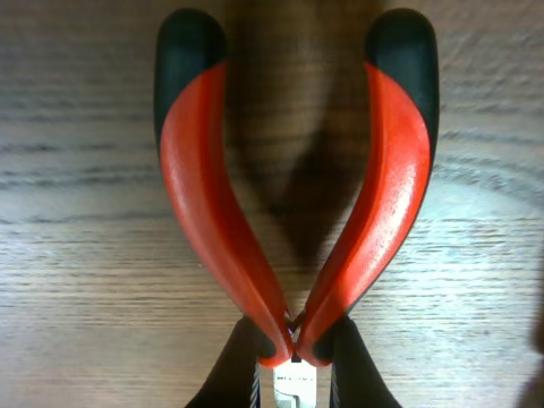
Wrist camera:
Input: Is pixel (459,58) out past 9 centimeters from the camera? Yes or no?
Output: no
Input: Using depth, how far is pixel (139,173) from pixel (269,98)?
Output: I'd say 3.7 centimeters.
Input: how about pixel (269,98), is it farther than 5 centimeters from the camera
Yes or no?
Output: yes
Input: please estimate depth for pixel (139,173)
Output: 9.2 centimeters, roughly.
Input: depth of pixel (364,94)
Output: Maybe 7.7 centimeters.
